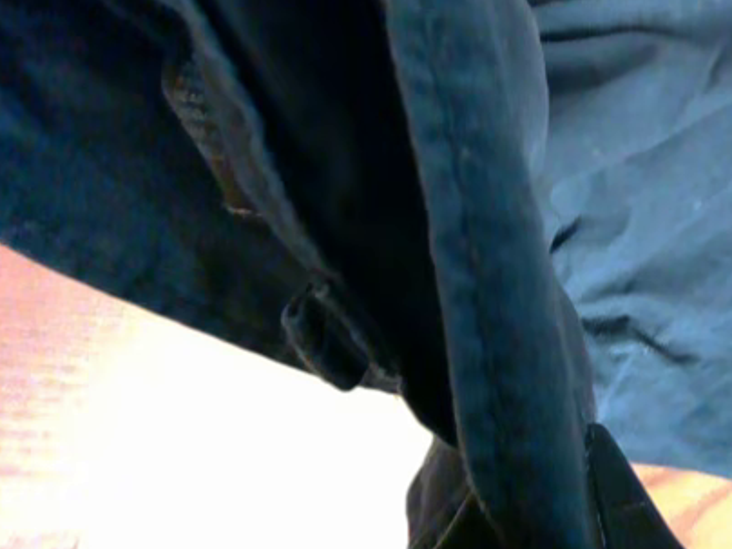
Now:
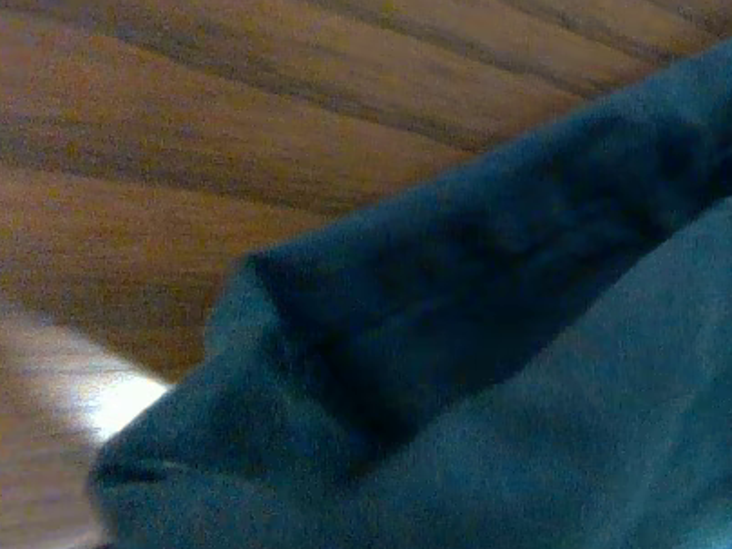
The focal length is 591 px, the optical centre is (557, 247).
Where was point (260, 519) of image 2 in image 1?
on the gripper
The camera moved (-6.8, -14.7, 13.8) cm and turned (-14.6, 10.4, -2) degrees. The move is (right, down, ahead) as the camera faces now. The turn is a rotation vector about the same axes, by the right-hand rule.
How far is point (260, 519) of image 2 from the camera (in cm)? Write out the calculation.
In image 1: it moves with the camera, so can't triangulate
Estimated depth ≈ 7.3 cm
